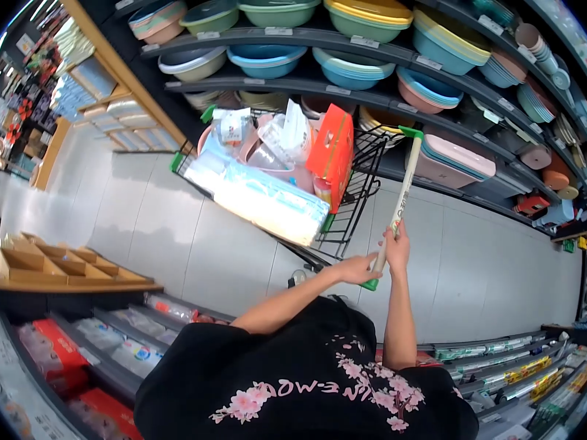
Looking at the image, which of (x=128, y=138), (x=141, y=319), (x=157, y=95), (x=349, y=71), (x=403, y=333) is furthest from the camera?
(x=128, y=138)

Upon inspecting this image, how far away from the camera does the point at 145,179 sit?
5.265 feet

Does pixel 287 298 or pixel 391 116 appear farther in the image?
pixel 391 116

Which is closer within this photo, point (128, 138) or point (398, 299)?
point (398, 299)

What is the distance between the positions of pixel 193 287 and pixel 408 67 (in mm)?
1687

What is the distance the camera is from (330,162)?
611 mm

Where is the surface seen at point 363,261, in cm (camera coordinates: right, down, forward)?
(16.6, 9.9, 51.5)

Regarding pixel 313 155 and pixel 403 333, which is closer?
pixel 403 333

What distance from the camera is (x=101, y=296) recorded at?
894 mm

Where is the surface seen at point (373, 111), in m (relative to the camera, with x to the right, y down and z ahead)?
(0.430, -0.590, 1.073)

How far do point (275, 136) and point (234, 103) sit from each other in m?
0.757

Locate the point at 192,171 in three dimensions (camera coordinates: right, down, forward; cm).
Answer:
(-35.7, -17.1, 73.1)

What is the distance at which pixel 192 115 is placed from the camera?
4.150 feet

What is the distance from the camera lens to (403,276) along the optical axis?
1.513 feet

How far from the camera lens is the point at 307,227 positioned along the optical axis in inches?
23.57

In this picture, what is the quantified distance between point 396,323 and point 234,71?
3.997 ft

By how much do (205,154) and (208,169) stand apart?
0.100 metres

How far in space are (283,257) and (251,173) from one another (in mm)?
867

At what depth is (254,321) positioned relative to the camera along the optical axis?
0.390 meters

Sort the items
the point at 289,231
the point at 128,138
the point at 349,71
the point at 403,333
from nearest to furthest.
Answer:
the point at 403,333 → the point at 289,231 → the point at 349,71 → the point at 128,138

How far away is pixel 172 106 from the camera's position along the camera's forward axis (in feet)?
3.746

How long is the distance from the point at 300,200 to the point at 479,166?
3.961 feet

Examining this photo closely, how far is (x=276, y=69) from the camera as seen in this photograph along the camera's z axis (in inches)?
33.95
